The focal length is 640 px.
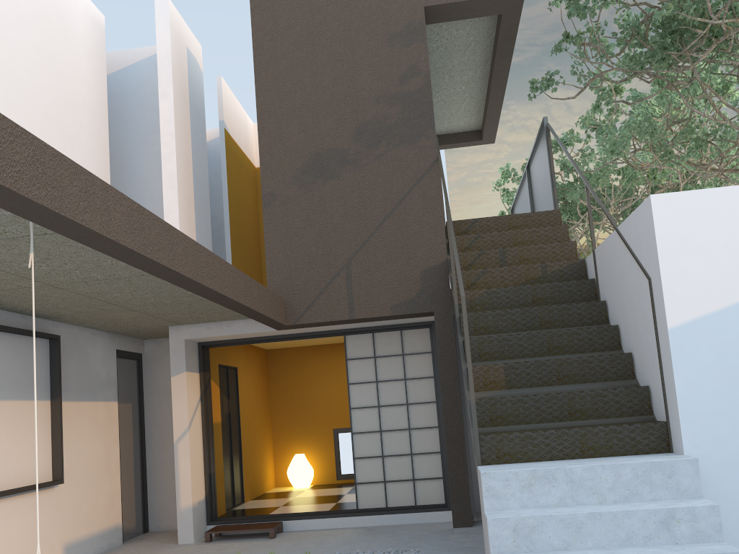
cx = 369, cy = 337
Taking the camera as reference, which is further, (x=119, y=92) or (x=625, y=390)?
(x=119, y=92)

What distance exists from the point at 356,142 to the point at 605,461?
3.97 m

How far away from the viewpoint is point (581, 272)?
538cm

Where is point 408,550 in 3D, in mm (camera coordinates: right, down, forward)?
(327, 1779, 5305)

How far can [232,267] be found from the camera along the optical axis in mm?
4625

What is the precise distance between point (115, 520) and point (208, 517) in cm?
91

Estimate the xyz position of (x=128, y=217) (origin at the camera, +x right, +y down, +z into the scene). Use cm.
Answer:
(-116, -58, 307)

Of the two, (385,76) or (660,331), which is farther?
(385,76)

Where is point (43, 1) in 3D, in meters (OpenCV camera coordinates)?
(-3.07, -3.16, 6.00)

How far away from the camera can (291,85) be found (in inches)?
250

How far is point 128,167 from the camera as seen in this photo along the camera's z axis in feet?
25.2

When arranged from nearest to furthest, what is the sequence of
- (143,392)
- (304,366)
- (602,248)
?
(602,248)
(143,392)
(304,366)

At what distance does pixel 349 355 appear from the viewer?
679cm

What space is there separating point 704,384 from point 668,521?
858mm

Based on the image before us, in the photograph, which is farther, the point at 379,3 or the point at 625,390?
the point at 379,3

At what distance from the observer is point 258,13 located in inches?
255

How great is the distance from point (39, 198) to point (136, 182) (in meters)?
5.68

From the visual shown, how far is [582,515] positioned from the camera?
326cm

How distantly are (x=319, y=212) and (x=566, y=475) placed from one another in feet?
12.1

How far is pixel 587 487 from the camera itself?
3461mm

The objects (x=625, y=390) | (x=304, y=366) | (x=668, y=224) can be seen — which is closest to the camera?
(x=668, y=224)

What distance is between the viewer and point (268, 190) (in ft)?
20.5

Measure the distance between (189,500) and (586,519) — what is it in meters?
4.30
